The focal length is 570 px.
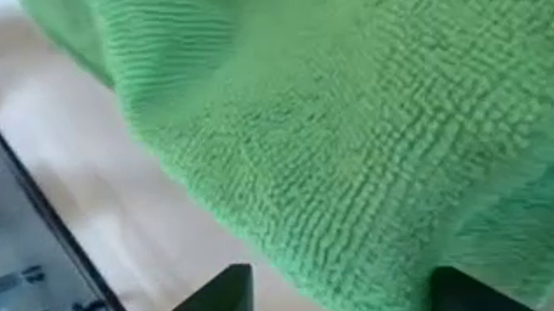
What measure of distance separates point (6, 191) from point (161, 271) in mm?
303

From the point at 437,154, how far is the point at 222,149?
1.95 inches

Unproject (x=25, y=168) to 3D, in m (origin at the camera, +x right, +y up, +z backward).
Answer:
(-0.200, -0.011, -0.454)

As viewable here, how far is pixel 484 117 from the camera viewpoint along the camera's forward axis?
0.101 metres

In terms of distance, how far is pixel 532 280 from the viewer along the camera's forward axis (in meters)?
0.115

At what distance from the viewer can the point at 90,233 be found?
36.9 cm

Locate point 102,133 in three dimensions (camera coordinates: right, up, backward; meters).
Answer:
(-0.090, 0.011, -0.295)

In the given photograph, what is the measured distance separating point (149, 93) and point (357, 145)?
0.205 ft

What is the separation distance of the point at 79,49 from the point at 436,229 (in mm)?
220

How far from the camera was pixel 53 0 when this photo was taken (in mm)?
278

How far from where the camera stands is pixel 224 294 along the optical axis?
0.278ft

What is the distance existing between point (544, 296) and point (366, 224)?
4.3 centimetres

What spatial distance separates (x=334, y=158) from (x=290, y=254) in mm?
22

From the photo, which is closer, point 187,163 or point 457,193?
point 457,193

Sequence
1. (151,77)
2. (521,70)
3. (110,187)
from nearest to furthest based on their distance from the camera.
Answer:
(521,70)
(151,77)
(110,187)

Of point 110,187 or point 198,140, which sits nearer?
point 198,140

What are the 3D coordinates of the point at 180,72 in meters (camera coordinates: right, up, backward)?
(-0.025, 0.022, -0.150)

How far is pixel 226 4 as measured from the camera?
6.16 inches

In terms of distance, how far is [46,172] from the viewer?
404mm

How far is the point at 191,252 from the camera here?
0.256 metres

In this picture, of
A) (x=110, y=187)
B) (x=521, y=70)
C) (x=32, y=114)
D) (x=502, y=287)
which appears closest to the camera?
(x=521, y=70)

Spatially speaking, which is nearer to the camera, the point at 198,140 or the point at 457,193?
the point at 457,193

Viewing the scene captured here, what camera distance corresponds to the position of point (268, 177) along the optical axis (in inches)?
4.80
